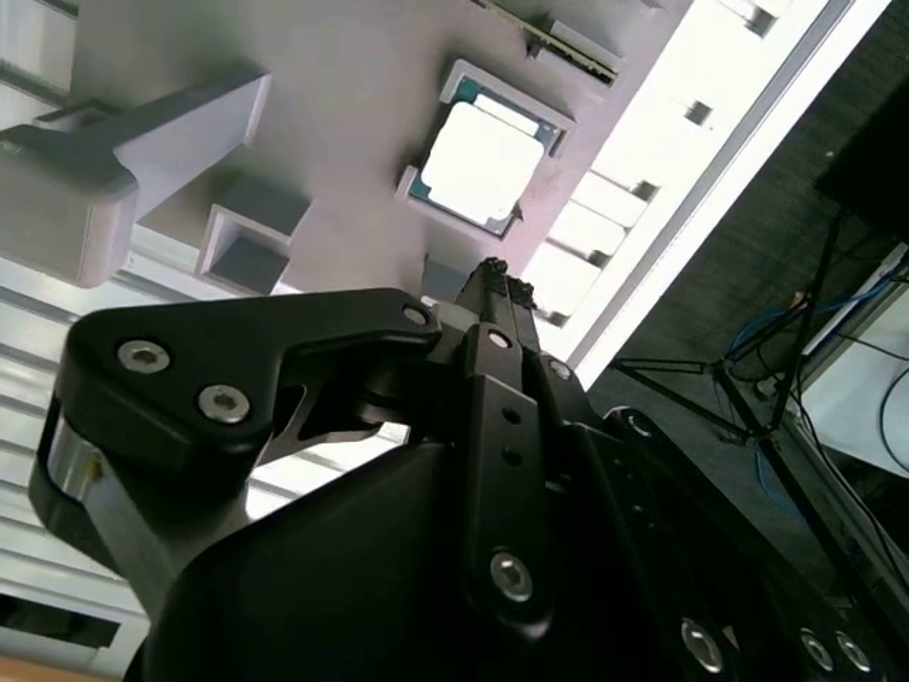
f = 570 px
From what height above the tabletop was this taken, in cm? 25.9 centimeters.
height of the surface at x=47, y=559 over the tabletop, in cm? 0.0 centimeters.
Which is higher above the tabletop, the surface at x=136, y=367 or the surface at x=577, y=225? The surface at x=136, y=367.
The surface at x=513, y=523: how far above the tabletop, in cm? 21.4 centimeters.
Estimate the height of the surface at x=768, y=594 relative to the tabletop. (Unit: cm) 21.2 centimeters.
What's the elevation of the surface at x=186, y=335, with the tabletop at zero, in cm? 19.1 centimeters.
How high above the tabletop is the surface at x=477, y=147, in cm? 1.9 centimeters.
